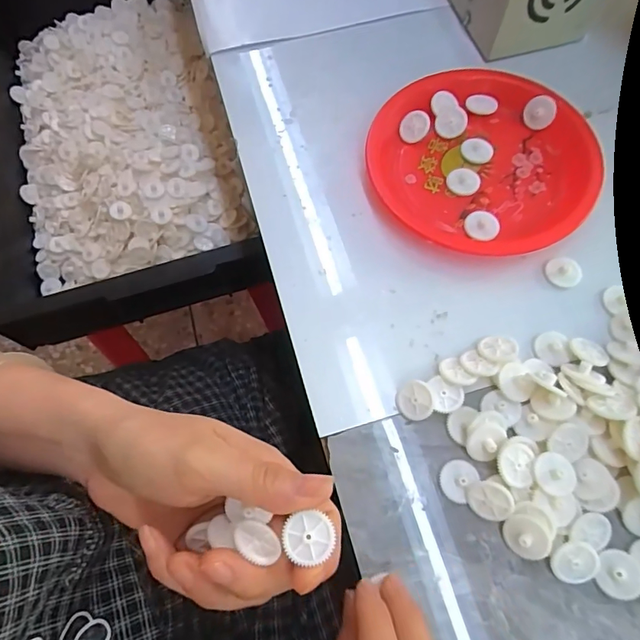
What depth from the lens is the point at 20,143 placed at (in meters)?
0.599

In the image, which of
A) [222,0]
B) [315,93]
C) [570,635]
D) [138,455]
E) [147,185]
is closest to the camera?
[138,455]

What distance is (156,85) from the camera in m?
0.602

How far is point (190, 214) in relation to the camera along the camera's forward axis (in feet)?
1.580

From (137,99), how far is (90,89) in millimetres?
72

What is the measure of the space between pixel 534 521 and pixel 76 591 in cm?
23.0

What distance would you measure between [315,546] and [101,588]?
14.0 cm

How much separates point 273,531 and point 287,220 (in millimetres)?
199

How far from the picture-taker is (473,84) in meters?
0.341

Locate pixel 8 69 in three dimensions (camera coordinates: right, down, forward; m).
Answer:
(-0.431, -0.347, 0.643)

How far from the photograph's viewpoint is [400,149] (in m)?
0.339

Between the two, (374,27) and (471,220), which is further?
(374,27)

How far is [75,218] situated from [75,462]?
15.04 inches

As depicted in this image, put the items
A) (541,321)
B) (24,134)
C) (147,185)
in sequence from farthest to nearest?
(24,134) → (147,185) → (541,321)

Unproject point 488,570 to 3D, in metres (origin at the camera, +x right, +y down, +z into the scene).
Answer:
(0.085, 0.127, 0.235)

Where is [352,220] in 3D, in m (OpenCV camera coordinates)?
(0.022, -0.068, 0.318)

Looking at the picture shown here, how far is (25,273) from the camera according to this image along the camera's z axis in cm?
53.0

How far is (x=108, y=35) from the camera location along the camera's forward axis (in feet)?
2.058

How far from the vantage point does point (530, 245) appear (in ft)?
0.946

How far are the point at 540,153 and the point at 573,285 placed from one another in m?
0.103

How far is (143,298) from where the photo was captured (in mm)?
428

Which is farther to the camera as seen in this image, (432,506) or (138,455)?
(432,506)
